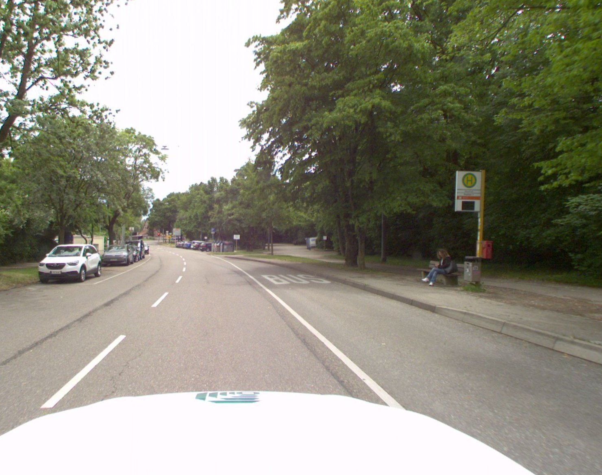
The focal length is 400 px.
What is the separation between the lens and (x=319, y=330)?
7.04 metres

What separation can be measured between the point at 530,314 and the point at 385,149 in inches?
542

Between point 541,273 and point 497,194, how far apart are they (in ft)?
14.2

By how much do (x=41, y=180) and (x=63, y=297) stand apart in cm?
1011

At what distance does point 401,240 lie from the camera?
32.8 metres

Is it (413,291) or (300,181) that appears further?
(300,181)

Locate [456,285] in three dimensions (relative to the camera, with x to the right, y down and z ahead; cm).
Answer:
(475, 154, 1389)

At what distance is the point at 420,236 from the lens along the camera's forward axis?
31161 millimetres

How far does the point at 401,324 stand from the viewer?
25.2 feet

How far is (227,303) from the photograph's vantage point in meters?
9.86

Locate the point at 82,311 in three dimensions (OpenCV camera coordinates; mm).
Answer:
(-5036, 1696, 8300)

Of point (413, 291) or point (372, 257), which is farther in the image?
point (372, 257)

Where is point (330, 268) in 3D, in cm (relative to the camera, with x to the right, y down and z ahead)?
(135, 161, 2118)

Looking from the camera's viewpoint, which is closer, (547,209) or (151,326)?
(151,326)

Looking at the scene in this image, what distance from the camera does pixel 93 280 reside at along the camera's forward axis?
15.9m

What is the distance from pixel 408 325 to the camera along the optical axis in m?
7.63

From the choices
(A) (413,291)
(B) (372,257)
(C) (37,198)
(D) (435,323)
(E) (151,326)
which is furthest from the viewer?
(B) (372,257)

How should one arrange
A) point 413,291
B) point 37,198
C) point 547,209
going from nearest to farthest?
point 413,291 → point 547,209 → point 37,198

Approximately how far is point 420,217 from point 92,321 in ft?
86.8

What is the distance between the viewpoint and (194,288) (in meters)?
13.0

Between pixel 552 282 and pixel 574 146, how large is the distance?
7772mm

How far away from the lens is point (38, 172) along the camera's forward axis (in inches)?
690

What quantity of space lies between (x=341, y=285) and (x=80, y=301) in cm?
853
